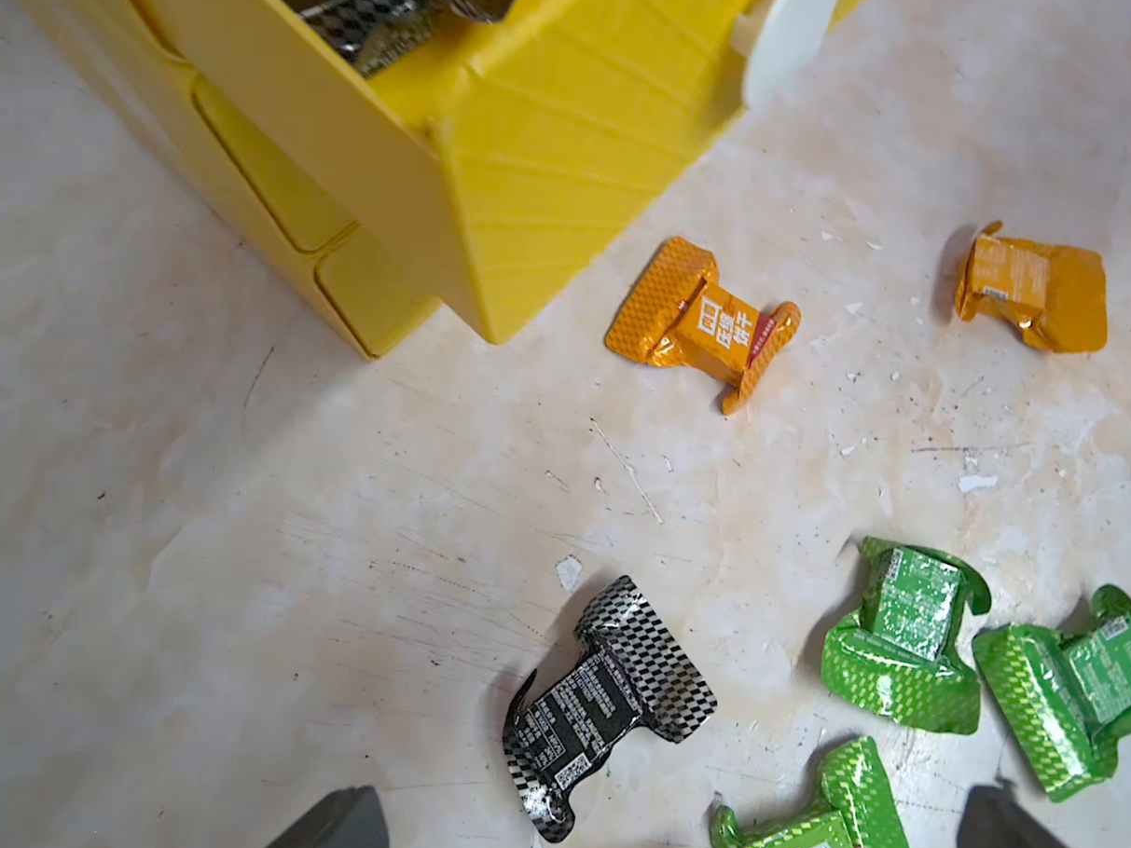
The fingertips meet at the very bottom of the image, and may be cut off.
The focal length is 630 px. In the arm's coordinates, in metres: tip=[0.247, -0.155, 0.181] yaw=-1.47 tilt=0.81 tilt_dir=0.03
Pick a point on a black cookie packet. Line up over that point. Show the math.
Black cookie packet: pixel (633, 684)
Going straight down, the gripper lands at: (625, 751)
Offset right in the image: about 0.002 m
Offset up in the image: about 0.024 m
Image right, in the arm's axes = (cos(yaw), sin(yaw)) = (cos(-1.47), sin(-1.47)) = (0.101, -0.995)
Image up, in the arm's axes = (-sin(yaw), cos(yaw)) = (0.995, 0.101)
Move = offset right * image right + offset up * image up = 0.002 * (0.101, -0.995) + 0.024 * (0.995, 0.101) = (0.024, 0.000) m
New position = tip + move = (0.247, -0.155) + (0.024, 0.000) = (0.271, -0.155) m
Length of the move = sqrt(0.024^2 + 0.000^2) = 0.024 m
Lined up to begin with (within 0.02 m)? 0.024 >= 0.02, so no
